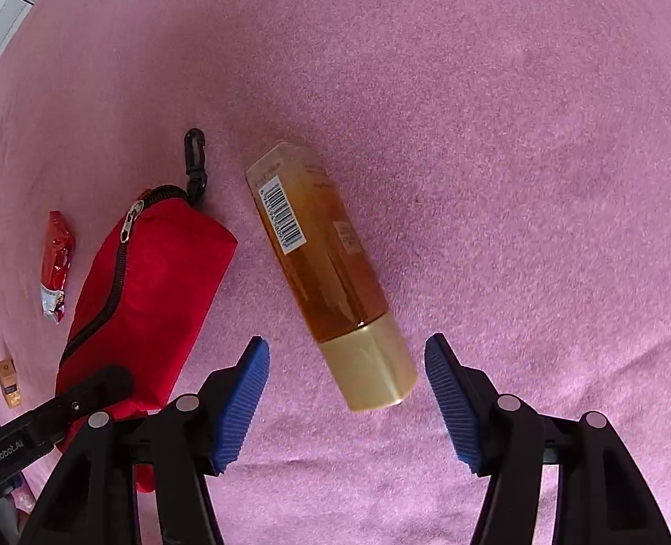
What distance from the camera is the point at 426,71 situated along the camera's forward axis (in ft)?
0.43

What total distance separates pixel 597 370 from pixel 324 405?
0.465 ft

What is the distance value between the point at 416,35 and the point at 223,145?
12.4 centimetres

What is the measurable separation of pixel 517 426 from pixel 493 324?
0.07 m

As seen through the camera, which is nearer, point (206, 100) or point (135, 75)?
point (206, 100)

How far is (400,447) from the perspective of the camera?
0.474ft

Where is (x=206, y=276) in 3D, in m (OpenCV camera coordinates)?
(-0.064, 0.003, 0.149)

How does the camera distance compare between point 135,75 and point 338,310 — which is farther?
point 135,75

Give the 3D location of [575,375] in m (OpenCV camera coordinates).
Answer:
(0.115, 0.051, 0.117)

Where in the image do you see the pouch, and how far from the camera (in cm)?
(148, 296), 13.5 cm

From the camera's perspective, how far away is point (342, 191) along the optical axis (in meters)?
0.15

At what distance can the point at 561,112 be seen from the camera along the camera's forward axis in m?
0.11

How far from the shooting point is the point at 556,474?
0.394 ft

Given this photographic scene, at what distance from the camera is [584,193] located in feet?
0.37

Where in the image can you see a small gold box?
(9, 382)

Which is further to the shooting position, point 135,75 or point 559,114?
point 135,75

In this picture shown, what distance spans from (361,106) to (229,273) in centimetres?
11.1

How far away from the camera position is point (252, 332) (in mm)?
165

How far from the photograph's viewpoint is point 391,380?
124mm
